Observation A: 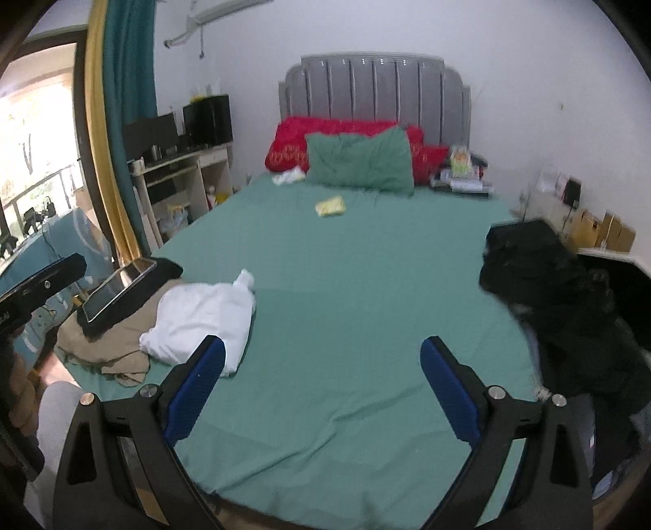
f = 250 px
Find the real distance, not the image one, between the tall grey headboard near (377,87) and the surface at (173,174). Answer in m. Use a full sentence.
The tall grey headboard near (377,87) and the surface at (173,174) sit about 1.6 metres from each other.
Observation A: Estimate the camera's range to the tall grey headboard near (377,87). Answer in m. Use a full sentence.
The tall grey headboard near (377,87) lies at roughly 1.5 metres from the camera.
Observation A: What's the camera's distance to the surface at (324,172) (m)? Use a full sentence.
The surface at (324,172) appears at a camera distance of 1.3 metres.
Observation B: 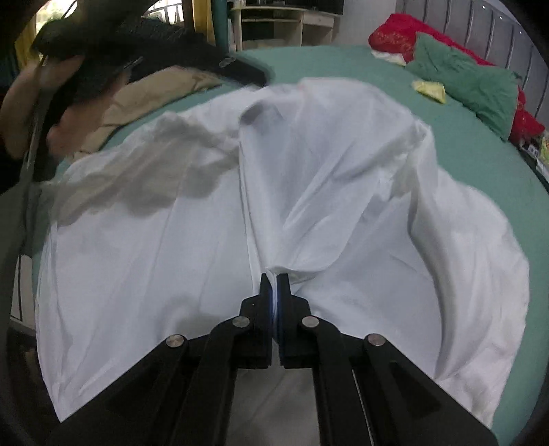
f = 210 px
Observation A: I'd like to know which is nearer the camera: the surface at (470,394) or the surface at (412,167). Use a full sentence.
Between the surface at (412,167) and the surface at (470,394), the nearer to the camera turns out to be the surface at (470,394).
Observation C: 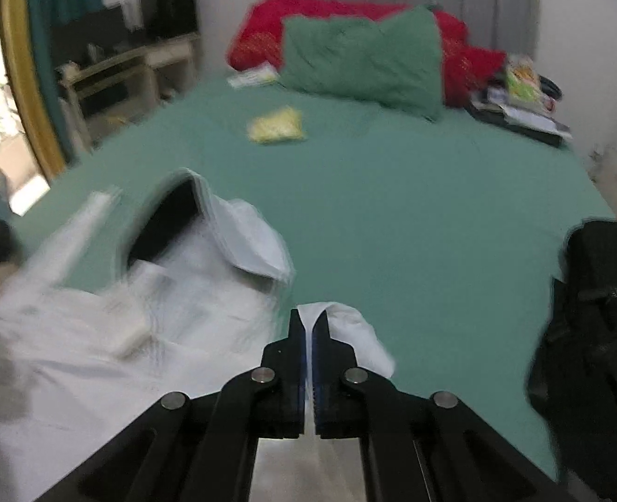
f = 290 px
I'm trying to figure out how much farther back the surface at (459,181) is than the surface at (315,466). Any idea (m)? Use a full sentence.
The depth of the surface at (459,181) minus the depth of the surface at (315,466) comes out to 0.3 metres.
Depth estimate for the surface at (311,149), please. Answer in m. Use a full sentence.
From where the picture was taken, the surface at (311,149) is about 0.6 metres away.
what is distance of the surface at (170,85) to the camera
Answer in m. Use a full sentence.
From the lens, the surface at (170,85) is about 1.6 metres away.
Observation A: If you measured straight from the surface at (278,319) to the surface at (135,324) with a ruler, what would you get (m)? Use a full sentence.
The actual distance between the surface at (278,319) and the surface at (135,324) is close to 0.3 metres.
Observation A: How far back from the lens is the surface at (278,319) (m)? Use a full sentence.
Seen from the camera, the surface at (278,319) lies at a depth of 0.5 metres.
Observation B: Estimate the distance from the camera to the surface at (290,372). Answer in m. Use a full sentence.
Relative to the camera, the surface at (290,372) sits at a depth of 0.1 metres.
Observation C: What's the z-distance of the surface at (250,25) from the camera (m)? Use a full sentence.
As far as I can tell, the surface at (250,25) is 1.0 metres from the camera.
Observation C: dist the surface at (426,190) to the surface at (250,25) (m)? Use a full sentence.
The surface at (250,25) lies at a distance from the surface at (426,190) of about 1.2 metres.
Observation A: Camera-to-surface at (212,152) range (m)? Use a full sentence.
The distance from the camera to the surface at (212,152) is 1.7 metres.
